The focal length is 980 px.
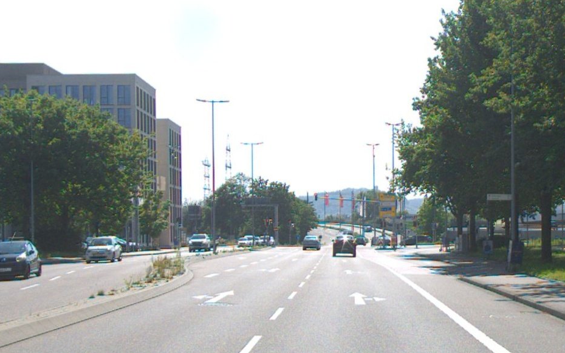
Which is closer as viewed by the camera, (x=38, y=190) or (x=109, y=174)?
(x=38, y=190)

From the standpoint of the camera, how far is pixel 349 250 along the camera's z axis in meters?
76.4

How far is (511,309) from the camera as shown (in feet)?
68.6

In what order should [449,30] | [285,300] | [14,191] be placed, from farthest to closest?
[14,191] > [449,30] > [285,300]

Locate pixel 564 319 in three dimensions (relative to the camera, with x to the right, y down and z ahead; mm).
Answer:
(5416, 2620, 18361)

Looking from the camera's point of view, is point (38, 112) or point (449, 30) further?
point (38, 112)

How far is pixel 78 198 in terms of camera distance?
257ft

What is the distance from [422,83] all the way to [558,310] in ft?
137

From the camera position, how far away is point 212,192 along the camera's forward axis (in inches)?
2723

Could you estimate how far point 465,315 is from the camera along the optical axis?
1923 cm

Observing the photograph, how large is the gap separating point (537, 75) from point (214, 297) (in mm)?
14075

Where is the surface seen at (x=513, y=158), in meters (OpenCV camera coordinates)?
(11.04, -0.82, 46.29)

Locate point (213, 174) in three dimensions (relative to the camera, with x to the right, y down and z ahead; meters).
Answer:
(-4.77, -0.16, 69.29)

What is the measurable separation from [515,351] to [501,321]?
4.66m

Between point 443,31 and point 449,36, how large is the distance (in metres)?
2.26

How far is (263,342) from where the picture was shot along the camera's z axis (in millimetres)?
14381

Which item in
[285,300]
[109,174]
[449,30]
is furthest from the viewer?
[109,174]

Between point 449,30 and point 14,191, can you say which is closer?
point 449,30

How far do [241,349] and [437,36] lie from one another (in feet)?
137

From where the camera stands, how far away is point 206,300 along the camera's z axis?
2371 centimetres

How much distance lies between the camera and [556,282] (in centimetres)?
2913

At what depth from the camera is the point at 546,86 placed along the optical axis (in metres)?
33.7

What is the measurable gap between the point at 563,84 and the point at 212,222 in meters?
40.8
